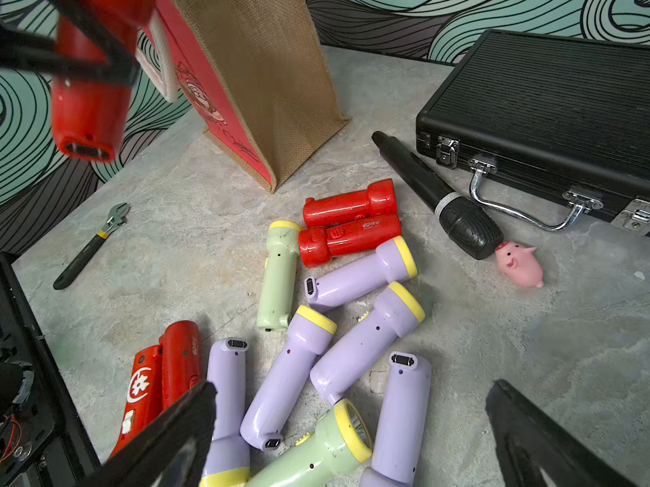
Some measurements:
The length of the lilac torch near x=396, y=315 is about 4.8 inches.
